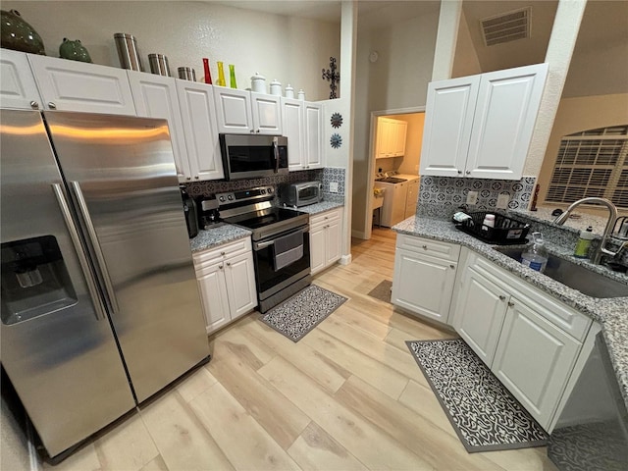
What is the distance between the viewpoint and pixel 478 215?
2.21 metres

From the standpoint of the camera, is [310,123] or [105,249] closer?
[105,249]

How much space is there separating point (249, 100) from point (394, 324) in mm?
2575

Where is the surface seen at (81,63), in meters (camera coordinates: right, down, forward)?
(-1.40, -1.04, 1.48)

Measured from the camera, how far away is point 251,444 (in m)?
1.43

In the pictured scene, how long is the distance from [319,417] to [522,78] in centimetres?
272

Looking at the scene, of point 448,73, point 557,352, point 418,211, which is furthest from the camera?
point 418,211

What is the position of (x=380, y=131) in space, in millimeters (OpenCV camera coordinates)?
(1254, -1959, 4629)

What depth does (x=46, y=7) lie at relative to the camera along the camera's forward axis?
5.29 feet

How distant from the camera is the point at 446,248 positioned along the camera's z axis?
203 cm

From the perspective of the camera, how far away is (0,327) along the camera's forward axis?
104 centimetres

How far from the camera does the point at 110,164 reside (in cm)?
124

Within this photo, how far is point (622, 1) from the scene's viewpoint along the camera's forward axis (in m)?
2.48

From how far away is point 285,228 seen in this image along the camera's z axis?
2508 mm

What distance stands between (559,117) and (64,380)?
673 centimetres

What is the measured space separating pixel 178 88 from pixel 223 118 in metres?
0.40

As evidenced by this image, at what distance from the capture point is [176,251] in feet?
5.16

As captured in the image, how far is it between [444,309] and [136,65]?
3.09m

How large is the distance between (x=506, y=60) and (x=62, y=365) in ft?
19.1

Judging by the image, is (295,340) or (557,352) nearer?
(557,352)

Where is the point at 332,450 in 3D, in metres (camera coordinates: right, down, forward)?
(0.10, 1.23, 1.39)

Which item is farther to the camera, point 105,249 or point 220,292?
point 220,292

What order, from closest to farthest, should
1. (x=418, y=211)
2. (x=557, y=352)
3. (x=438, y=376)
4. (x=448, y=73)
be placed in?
(x=557, y=352), (x=438, y=376), (x=448, y=73), (x=418, y=211)
